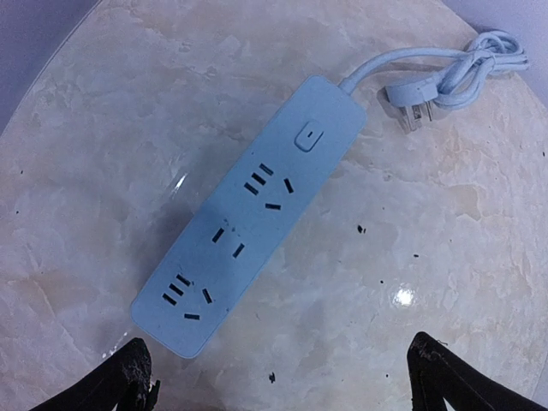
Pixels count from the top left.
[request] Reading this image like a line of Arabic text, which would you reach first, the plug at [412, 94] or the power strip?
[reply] The plug.
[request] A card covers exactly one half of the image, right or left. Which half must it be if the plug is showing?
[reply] Left.
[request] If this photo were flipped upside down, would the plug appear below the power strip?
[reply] Yes.
